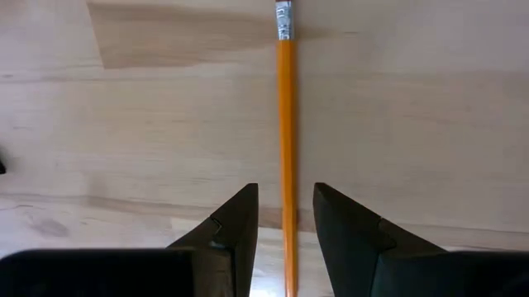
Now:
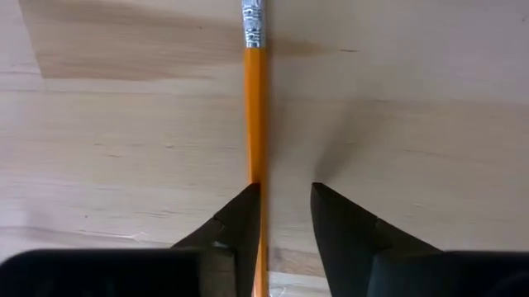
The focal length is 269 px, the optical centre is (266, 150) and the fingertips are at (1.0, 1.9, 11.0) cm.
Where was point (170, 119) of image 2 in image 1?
[208, 97]
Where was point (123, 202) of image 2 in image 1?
[167, 172]
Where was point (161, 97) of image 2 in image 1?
[200, 79]
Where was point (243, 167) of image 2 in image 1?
[273, 137]
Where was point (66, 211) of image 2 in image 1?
[119, 181]
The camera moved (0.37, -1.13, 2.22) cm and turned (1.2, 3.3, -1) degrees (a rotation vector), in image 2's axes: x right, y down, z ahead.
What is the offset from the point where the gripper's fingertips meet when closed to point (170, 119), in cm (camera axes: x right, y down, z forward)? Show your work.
In image 1: (208, 97)
Lens distortion: small
Corrected for the turn = (208, 97) rotated by (-1.2, -3.3, 1) degrees = (193, 101)
Parallax in x = 193 - 170 = 23 px
Pixels from centre = 193 - 266 = -73 px
Depth = (focal length * move right - pixels from centre * move ahead) / parallax = (269 * 0.37 - (-73) * 2.22) / 23 = (99.53 - (-162.06)) / 23 = 261.59 / 23 = 11.4 cm
Right of the camera = (x - centre x) * depth / focal length = (170 - 266) * 11.4 / 269 = -4.1 cm
Down from the camera = (y - centre y) * depth / focal length = (119 - 150) * 11.4 / 269 = -1.3 cm
Offset = (right, down, depth) - fingertips = (-4.1, -1.3, 11.4) - (1.0, 1.9, 11.0) = (-5.1, -3.2, 0.4) cm
Between the fingers? no
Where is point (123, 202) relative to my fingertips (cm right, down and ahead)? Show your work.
In image 1: (167, 172)
Lens distortion: small
Corrected for the turn = (167, 172) rotated by (-1.2, -3.3, 1) degrees = (148, 176)
Parallax in y = 176 - 202 = -26 px
Pixels from centre = 176 - 150 = 26 px
Depth = (focal length * move down - pixels from centre * move ahead) / parallax = (269 * (-1.13) - 26 * 2.22) / (-26) = (-303.97 - 57.72) / (-26) = -361.69 / (-26) = 13.9 cm
Right of the camera = (x - centre x) * depth / focal length = (123 - 266) * 13.9 / 269 = -7.4 cm
Down from the camera = (y - centre y) * depth / focal length = (202 - 150) * 13.9 / 269 = 2.7 cm
Offset = (right, down, depth) - fingertips = (-7.4, 2.7, 13.9) - (1.0, 1.9, 11.0) = (-8.4, 0.8, 2.9) cm
Between the fingers? no
